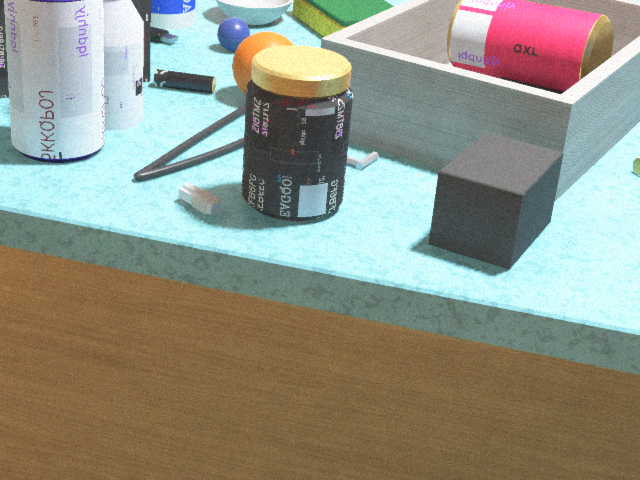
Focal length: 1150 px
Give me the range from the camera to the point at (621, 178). It's about 86.2 cm away.
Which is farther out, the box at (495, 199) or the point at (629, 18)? The point at (629, 18), I'd say.
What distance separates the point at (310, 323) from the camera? Somewhere near 190.5 cm.
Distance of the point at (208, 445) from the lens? Somewhere near 160.0 cm.
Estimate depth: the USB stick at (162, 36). 105.4 cm or so.
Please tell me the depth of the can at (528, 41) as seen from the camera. Estimated at 91.0 cm.
